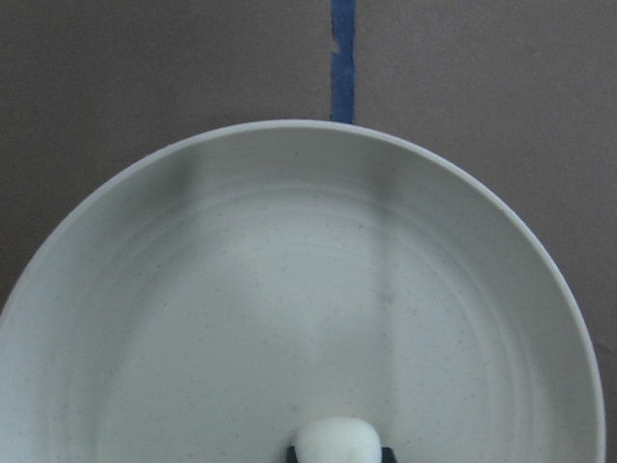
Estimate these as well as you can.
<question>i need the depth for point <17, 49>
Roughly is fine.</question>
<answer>As far as I can tell, point <17, 49> is 18 cm from the camera.</answer>
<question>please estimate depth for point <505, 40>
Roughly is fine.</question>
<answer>From the lens, point <505, 40> is about 19 cm away.</answer>
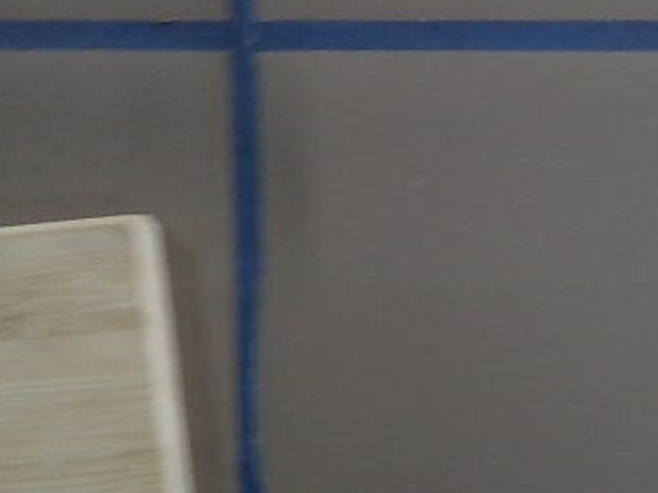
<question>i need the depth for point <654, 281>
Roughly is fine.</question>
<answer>As far as I can tell, point <654, 281> is 30 cm from the camera.</answer>
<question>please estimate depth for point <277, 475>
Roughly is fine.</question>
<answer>From the lens, point <277, 475> is about 31 cm away.</answer>
